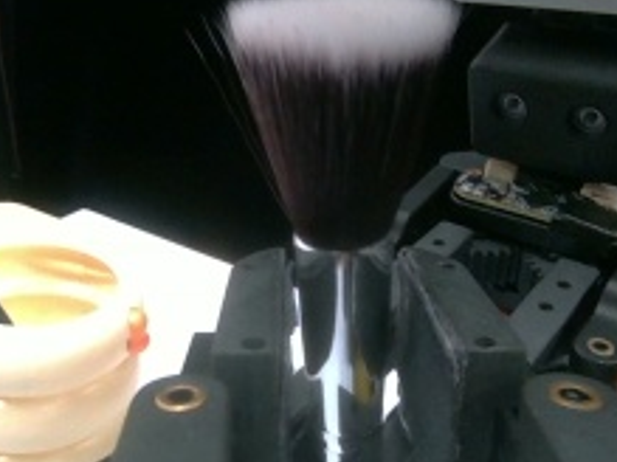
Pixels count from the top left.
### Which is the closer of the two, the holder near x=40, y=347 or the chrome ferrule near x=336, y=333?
the chrome ferrule

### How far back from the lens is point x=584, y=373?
128mm

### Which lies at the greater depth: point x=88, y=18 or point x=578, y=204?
point x=88, y=18

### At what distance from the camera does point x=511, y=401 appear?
74mm

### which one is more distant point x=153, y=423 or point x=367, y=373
point x=367, y=373

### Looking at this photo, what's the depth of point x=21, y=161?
1427mm

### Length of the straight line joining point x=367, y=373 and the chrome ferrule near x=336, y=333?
9mm

